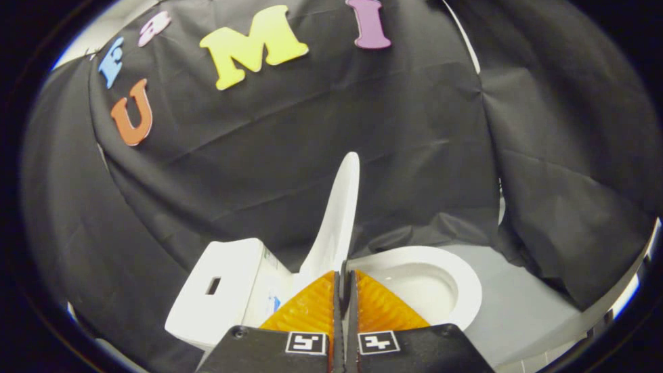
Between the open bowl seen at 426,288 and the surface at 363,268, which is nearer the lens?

the open bowl seen at 426,288

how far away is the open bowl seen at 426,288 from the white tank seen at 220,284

47.0 centimeters

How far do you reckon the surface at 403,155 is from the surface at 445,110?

31.4 centimeters

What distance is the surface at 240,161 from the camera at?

90.0 centimeters

